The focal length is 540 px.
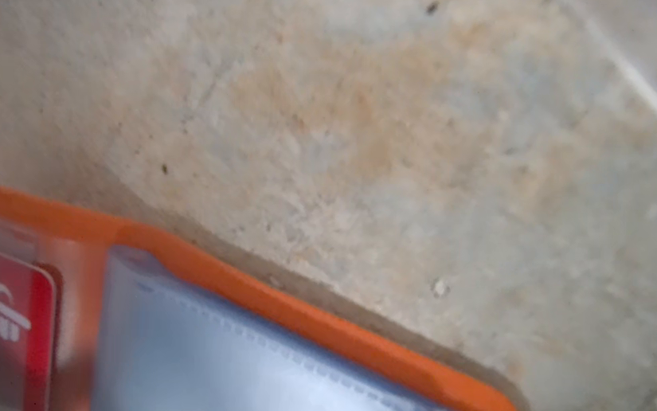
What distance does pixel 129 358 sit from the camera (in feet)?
0.31

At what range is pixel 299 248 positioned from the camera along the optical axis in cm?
8.9

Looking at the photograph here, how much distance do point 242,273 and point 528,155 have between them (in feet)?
0.16

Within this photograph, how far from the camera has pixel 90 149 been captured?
0.11m

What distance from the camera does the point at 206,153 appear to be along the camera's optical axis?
0.319 ft

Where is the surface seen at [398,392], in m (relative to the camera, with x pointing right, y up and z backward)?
(0.010, -0.026, -0.077)

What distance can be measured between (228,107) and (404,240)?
37 mm

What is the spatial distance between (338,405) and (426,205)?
0.03 metres

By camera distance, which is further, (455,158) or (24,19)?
(24,19)

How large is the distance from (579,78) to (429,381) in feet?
0.14

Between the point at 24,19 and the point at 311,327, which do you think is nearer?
the point at 311,327

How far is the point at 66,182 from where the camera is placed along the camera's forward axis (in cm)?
11.3

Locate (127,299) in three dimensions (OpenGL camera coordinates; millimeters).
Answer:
(-36, -16, -94)

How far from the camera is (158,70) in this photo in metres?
0.10

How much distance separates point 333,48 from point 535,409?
5.7cm

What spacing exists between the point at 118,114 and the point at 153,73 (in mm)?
11

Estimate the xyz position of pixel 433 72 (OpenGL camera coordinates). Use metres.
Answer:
(0.014, 0.016, -0.080)

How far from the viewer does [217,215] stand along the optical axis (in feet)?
0.32

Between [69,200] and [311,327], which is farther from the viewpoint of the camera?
[69,200]

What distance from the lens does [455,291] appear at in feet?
0.26

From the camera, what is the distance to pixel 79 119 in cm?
11.1
